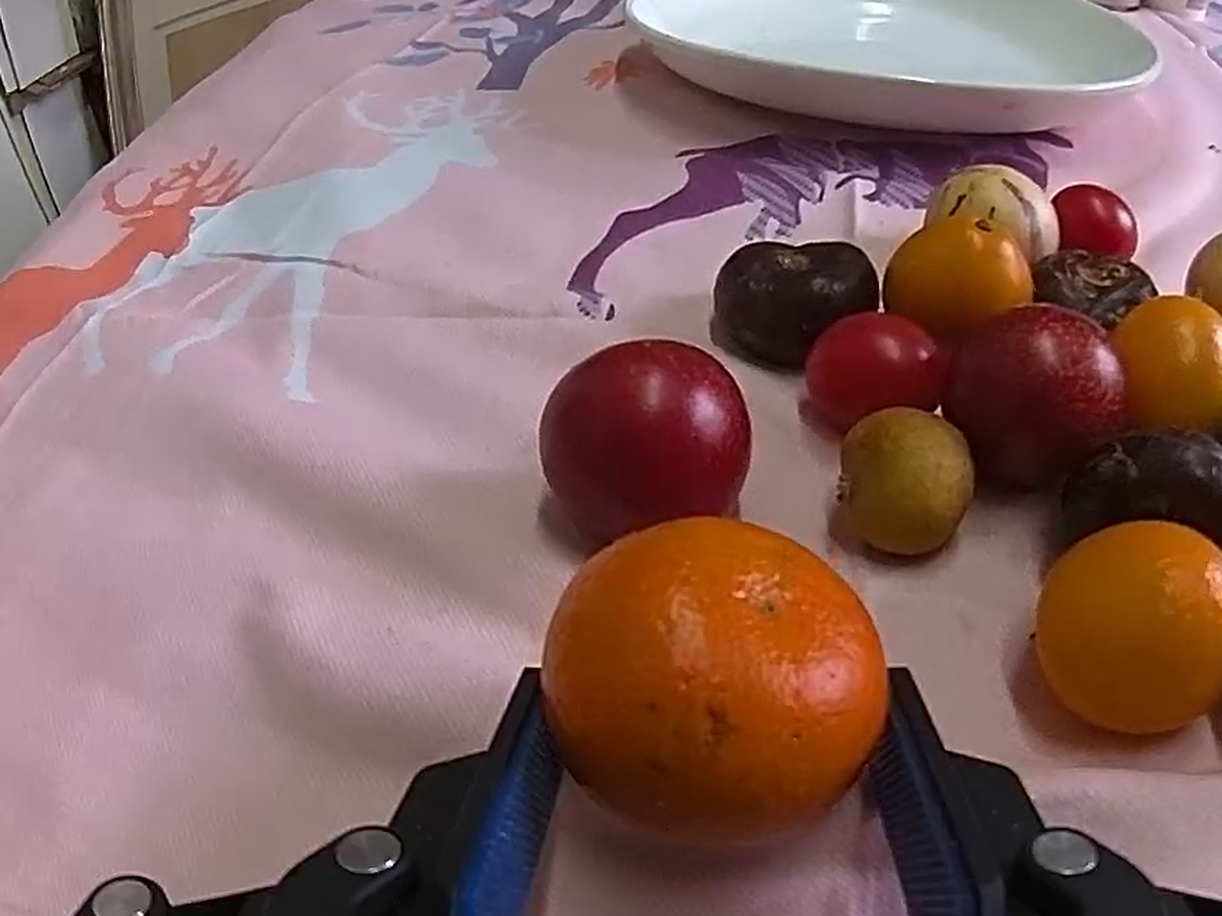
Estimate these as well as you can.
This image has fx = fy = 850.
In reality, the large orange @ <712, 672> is 4.2 cm wide.
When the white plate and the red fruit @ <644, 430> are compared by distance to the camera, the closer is the red fruit.
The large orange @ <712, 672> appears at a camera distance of 9.3 cm.
